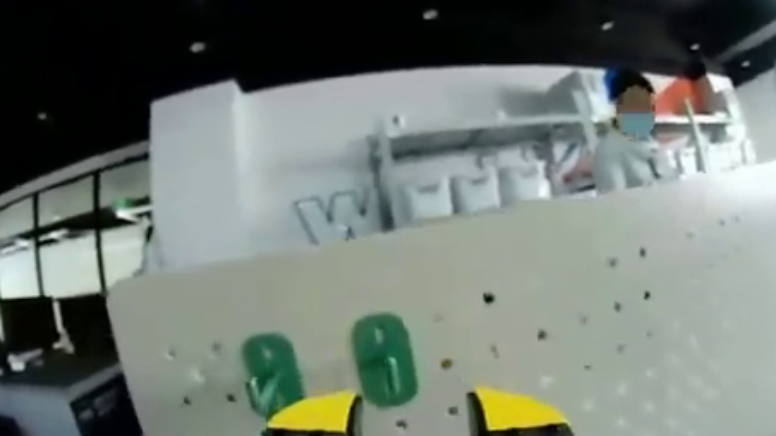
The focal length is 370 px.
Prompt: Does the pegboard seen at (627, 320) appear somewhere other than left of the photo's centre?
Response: yes

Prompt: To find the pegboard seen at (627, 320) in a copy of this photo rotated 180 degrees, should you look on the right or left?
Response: left

